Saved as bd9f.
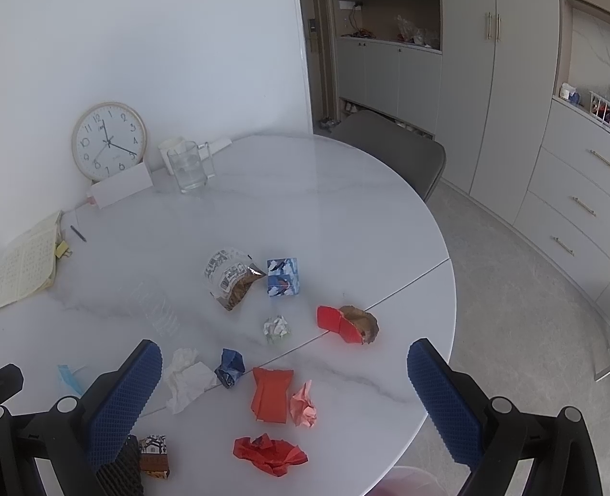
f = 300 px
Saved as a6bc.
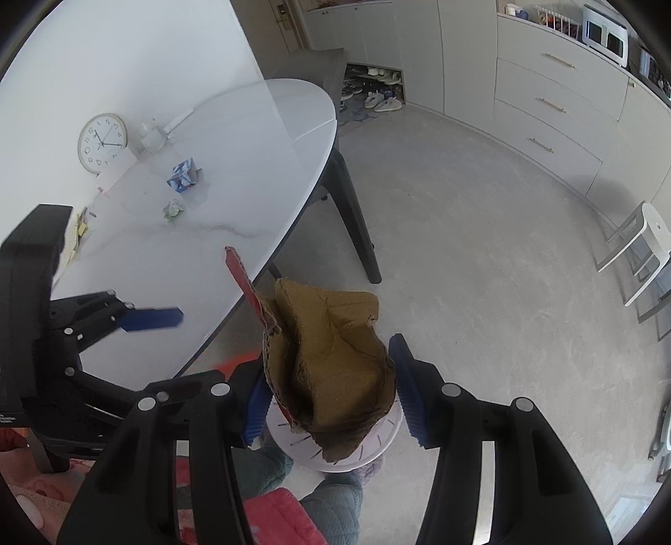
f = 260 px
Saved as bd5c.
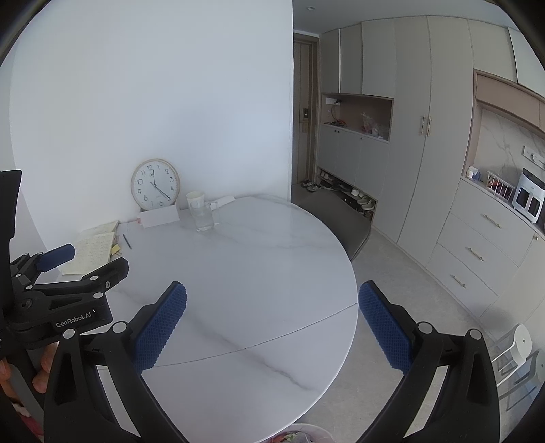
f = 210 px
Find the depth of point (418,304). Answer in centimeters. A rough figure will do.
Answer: 128
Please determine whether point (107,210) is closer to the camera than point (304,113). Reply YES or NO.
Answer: YES
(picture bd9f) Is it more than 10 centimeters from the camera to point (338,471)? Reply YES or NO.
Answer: YES
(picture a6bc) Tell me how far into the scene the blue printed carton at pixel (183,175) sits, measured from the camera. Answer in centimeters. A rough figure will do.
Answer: 40
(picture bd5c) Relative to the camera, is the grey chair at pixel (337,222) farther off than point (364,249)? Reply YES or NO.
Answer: NO
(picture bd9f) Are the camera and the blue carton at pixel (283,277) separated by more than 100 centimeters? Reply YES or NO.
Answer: NO
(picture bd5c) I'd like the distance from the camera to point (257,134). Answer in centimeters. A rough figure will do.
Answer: 101
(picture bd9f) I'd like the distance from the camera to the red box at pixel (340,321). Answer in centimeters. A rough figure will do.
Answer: 40
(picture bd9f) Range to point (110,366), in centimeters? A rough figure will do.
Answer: 39
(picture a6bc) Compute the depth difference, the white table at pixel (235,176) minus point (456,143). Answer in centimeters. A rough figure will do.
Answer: -101
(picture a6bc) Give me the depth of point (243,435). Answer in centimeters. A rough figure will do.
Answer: 6
